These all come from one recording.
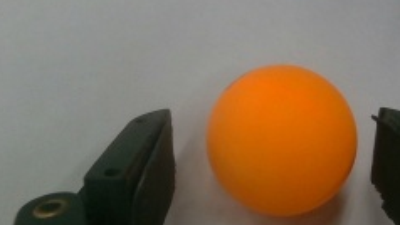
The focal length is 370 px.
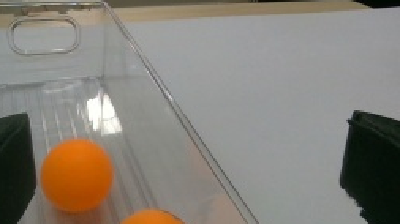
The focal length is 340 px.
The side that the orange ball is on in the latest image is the left.
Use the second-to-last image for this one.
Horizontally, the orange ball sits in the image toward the right.
